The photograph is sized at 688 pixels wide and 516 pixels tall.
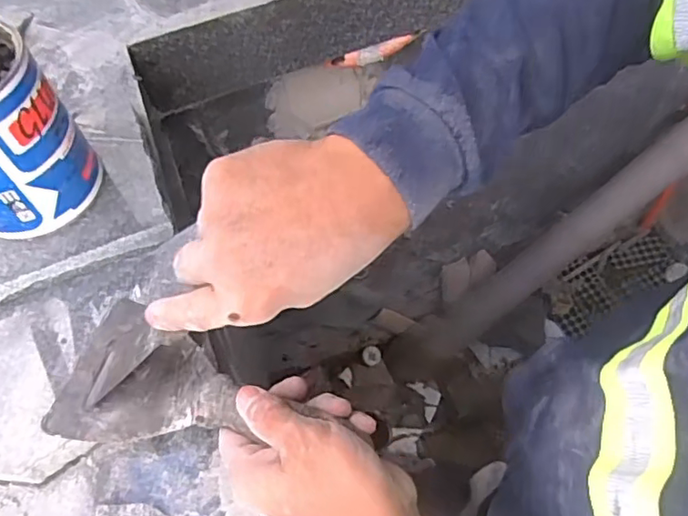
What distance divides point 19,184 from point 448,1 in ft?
1.741

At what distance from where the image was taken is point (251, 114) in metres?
0.773

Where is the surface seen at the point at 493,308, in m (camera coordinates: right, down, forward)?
(0.392, 0.130, 1.486)

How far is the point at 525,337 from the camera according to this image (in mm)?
1492

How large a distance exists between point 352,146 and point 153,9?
438 mm

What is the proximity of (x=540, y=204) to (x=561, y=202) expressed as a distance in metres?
0.050

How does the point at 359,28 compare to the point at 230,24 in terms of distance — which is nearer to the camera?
the point at 230,24

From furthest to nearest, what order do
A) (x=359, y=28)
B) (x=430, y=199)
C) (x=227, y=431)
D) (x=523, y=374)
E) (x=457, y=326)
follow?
(x=457, y=326), (x=359, y=28), (x=523, y=374), (x=227, y=431), (x=430, y=199)

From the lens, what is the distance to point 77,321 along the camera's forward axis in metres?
0.391

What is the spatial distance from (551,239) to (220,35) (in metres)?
0.899

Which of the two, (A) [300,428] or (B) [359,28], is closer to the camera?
(A) [300,428]

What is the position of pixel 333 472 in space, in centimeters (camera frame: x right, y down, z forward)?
(-0.5, 10.5, 28.1)

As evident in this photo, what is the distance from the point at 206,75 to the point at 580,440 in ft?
1.734

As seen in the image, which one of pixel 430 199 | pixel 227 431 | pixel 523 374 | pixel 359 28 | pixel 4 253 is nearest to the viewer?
pixel 430 199

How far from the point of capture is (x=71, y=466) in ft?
1.168

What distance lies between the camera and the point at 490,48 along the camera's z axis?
28.1 centimetres

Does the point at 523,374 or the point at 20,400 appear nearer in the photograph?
the point at 20,400

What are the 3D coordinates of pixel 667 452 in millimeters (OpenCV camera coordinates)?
(147, 88, 259)

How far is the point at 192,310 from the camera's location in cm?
28.7

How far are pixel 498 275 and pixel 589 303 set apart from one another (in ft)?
1.040

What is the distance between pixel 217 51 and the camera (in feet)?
2.037

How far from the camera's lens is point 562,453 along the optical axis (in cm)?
33.4

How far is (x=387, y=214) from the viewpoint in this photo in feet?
0.899
